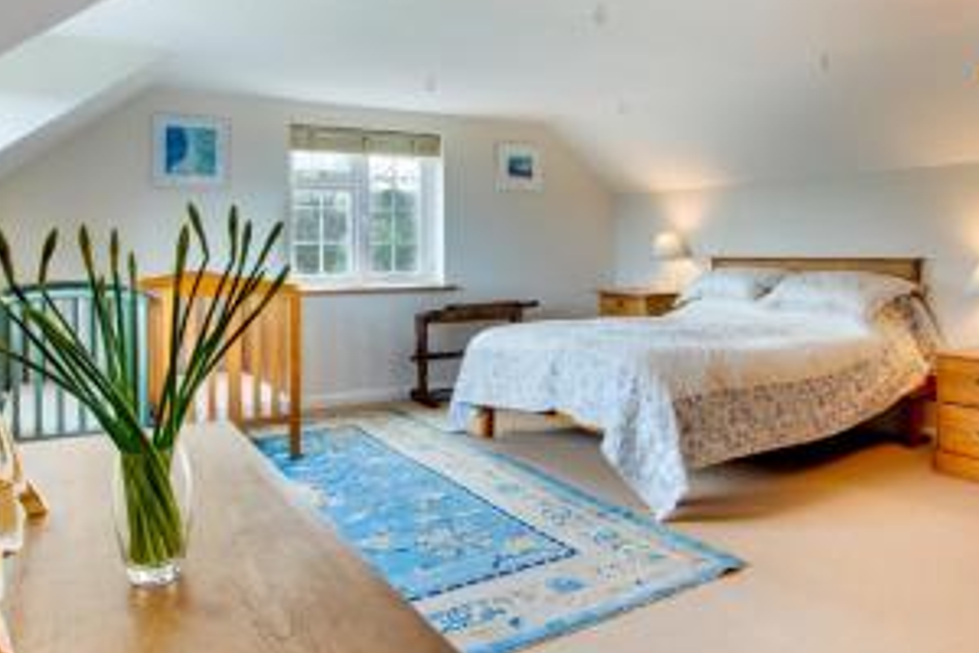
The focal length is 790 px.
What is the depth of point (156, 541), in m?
0.964
